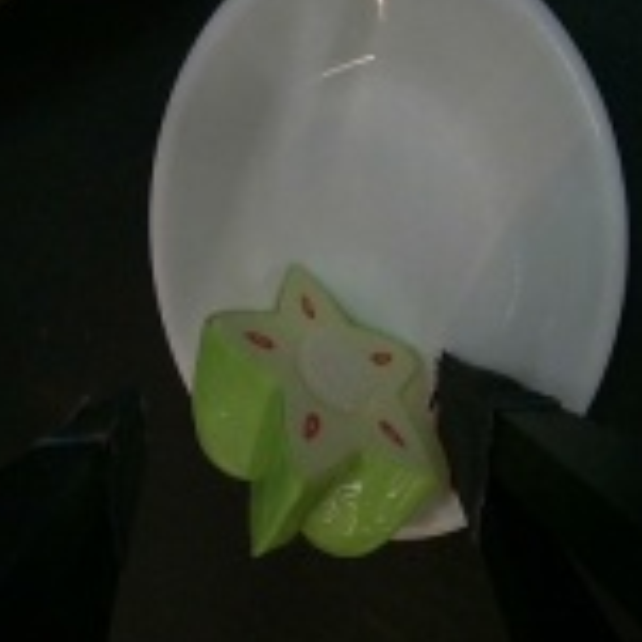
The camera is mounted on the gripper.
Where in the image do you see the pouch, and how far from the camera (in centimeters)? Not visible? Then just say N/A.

N/A

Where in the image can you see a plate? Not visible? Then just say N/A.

(393,146)

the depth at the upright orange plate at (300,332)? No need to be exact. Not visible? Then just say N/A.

N/A

